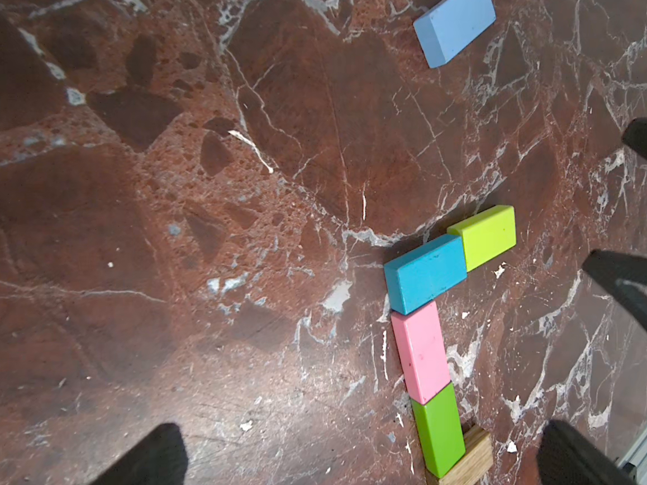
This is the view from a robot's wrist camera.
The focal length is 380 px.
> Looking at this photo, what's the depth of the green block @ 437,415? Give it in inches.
The green block @ 437,415 sits about 10.2 in away.
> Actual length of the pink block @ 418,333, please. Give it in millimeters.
It comes to about 60 mm.
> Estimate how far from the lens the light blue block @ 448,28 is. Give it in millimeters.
233 mm from the camera.
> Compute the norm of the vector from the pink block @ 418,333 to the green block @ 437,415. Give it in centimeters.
The distance is about 6.2 cm.
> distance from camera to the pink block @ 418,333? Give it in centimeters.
The camera is 24.1 cm from the pink block @ 418,333.
